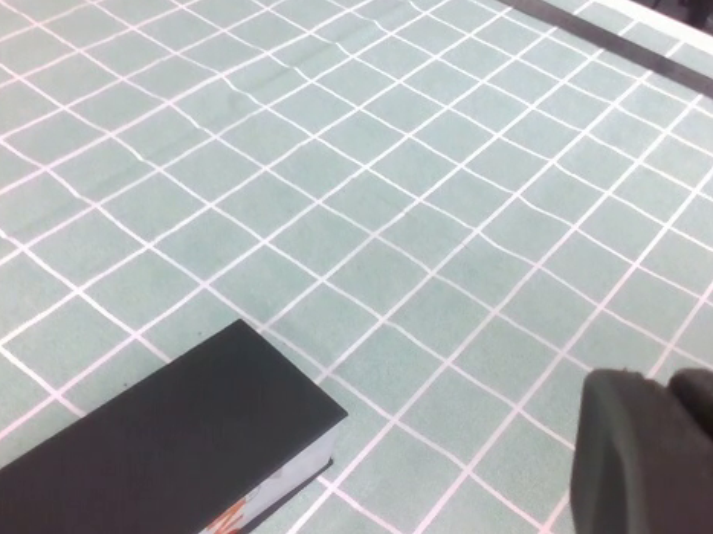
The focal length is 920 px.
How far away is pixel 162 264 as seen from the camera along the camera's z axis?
17.94 inches

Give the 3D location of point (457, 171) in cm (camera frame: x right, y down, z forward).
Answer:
(6.0, -5.7, 55.0)

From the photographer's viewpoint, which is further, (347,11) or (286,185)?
(347,11)

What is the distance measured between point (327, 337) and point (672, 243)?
22.2 cm

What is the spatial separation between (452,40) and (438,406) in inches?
12.56

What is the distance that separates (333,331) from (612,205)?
0.677 ft

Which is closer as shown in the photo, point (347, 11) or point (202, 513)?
point (202, 513)

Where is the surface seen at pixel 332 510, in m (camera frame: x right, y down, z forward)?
(-0.010, 0.099, 0.379)

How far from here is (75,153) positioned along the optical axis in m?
0.501

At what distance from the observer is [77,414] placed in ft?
1.274

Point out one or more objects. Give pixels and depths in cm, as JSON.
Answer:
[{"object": "case", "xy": [113, 478], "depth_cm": 33.0}]

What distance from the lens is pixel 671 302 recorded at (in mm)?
505

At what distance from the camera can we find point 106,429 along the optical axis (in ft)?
1.125

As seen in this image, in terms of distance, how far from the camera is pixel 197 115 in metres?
0.544

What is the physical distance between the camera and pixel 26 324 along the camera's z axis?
415mm

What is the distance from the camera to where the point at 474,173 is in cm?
55.3

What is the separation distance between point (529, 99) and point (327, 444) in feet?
1.075

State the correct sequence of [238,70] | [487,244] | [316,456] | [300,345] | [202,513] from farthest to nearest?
[238,70] > [487,244] > [300,345] > [316,456] > [202,513]
